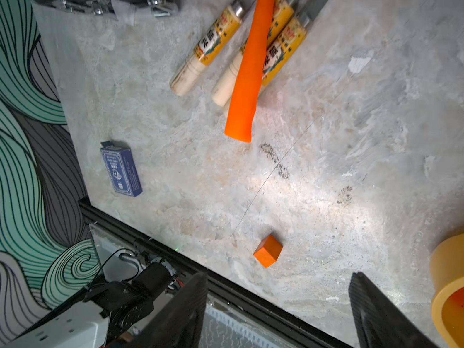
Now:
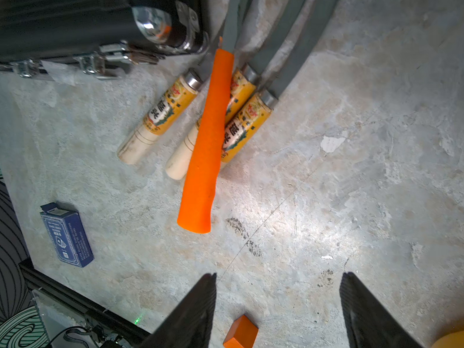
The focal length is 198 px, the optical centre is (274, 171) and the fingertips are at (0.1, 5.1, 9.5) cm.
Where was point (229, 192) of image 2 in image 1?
[263, 119]
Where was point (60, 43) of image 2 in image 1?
out of view
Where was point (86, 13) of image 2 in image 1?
out of view
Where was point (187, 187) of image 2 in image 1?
[232, 105]
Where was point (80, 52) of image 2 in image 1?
out of view
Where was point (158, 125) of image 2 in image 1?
[206, 55]
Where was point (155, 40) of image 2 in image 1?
out of view
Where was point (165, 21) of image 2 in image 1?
out of view
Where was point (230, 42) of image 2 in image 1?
out of view
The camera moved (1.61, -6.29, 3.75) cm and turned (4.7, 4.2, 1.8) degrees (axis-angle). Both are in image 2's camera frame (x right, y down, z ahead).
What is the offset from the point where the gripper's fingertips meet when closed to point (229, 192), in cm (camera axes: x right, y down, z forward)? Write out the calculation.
Same point in image 1: (263, 119)
Lens distortion: small, but non-square pixels can throw off triangulation
Depth by eye ≈ 22.1 cm
Right of the camera = (x - centre x) × depth / focal length = (229 - 274) × 22.1 / 198 = -5.0 cm
Down from the camera = (y - centre y) × depth / focal length = (192 - 171) × 22.1 / 198 = 2.3 cm
Offset = (right, down, depth) - fingertips = (-5.0, 2.3, 22.1) - (0.1, 5.1, 9.5) = (-5.1, -2.8, 12.6) cm
Between the fingers? no
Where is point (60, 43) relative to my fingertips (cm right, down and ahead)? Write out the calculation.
Same point in image 1: out of view, so can't triangulate
Depth by eye ≈ 16.4 cm
Right of the camera ≈ -17.9 cm
Down from the camera ≈ -9.9 cm
Offset = (right, down, depth) - fingertips = (-17.9, -9.9, 16.4) - (0.1, 5.1, 9.5) = (-18.0, -15.0, 6.9) cm
Between the fingers? no
